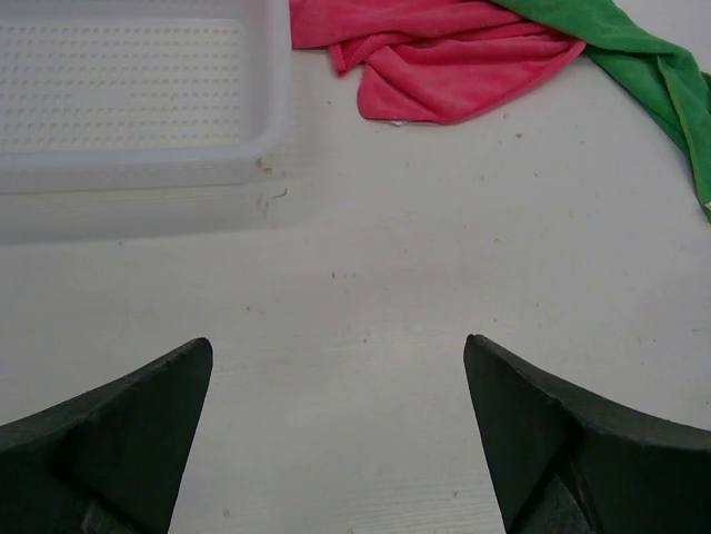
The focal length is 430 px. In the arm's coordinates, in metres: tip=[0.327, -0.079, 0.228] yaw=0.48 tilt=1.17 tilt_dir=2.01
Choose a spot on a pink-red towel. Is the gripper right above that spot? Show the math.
Pink-red towel: pixel (442, 60)
Spot straight below the gripper: (323, 386)
Gap right in the picture: about 0.118 m
Gap up in the picture: about 0.332 m
Picture right, in the arm's axes = (cos(yaw), sin(yaw)) = (cos(0.48), sin(0.48)) = (0.887, 0.462)
Picture up, in the arm's axes = (-sin(yaw), cos(yaw)) = (-0.462, 0.887)
Move = gap right * picture right + gap up * picture up = 0.118 * (0.887, 0.462) + 0.332 * (-0.462, 0.887) = (-0.049, 0.349) m
New position = tip + move = (0.327, -0.079) + (-0.049, 0.349) = (0.278, 0.270) m
Distance to move = sqrt((-0.049)^2 + 0.349^2) = 0.352 m
Lined up (within 0.02 m)? 0.352 >= 0.02, so no
